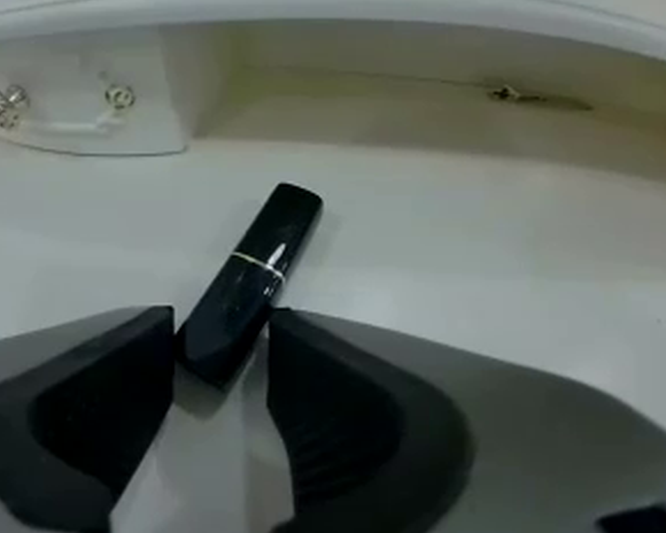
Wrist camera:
> farther from camera: the black lipstick tube at (251, 272) or the point at (198, 129)?
a. the point at (198, 129)
b. the black lipstick tube at (251, 272)
a.
> depth check: the small closed drawer at (58, 109) vs the point at (324, 44), which is farther
a. the point at (324, 44)
b. the small closed drawer at (58, 109)
a.
> Am I right that the point at (488, 194) is closer to the camera than the point at (109, 297), or not?
a. Yes
b. No
b.
> Tell me the distance from the viewpoint to the point at (189, 416).
a. 17.8 centimeters
b. 10.4 centimeters
b.
